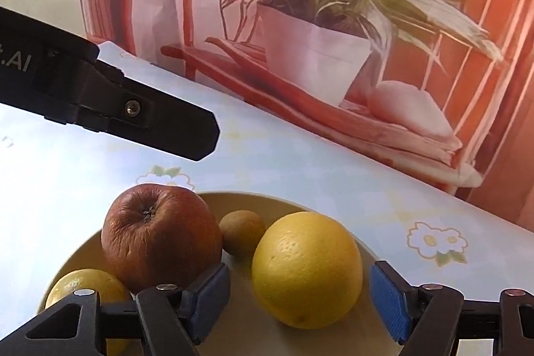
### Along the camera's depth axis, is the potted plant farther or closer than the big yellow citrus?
farther

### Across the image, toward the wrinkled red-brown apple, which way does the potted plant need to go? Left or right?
left

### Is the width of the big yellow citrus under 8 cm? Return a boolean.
true

